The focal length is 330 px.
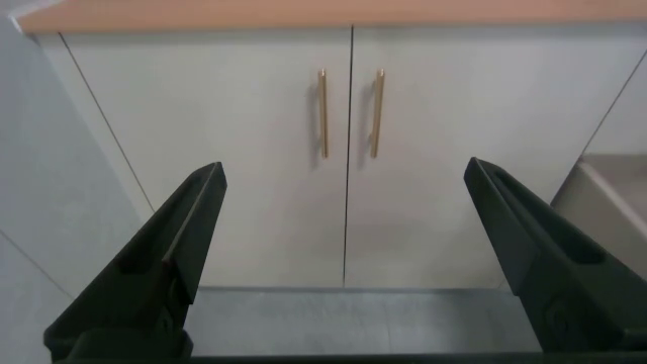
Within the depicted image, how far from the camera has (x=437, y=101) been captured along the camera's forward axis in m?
0.484

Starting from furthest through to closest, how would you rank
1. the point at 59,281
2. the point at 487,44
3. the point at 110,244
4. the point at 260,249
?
the point at 260,249 > the point at 110,244 > the point at 59,281 > the point at 487,44

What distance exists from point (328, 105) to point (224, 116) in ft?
0.521

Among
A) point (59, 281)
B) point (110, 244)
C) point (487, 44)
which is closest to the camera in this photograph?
point (487, 44)

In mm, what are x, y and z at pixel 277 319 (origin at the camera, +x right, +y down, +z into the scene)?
(-120, 368, 909)

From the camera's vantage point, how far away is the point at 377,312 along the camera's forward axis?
91.4 centimetres

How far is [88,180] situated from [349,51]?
46.4cm

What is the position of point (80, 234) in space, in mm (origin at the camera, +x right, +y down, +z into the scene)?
(-388, 78, 528)

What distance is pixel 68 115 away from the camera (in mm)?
492

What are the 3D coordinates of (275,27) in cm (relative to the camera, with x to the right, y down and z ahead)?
(-5.7, -19.9, 41.5)

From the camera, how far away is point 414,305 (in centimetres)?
92.6

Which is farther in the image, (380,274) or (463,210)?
(380,274)

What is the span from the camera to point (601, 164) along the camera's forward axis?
569 mm

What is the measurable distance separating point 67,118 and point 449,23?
1.819ft

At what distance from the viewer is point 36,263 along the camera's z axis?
1.500ft

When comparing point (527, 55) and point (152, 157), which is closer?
point (527, 55)

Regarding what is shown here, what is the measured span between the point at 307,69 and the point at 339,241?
391 mm

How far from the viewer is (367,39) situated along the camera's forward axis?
42.4cm

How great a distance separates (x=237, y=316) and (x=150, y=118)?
0.619 m

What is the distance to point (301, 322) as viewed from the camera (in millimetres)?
900

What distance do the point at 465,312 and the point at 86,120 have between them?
976mm

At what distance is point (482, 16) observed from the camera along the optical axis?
0.394 meters
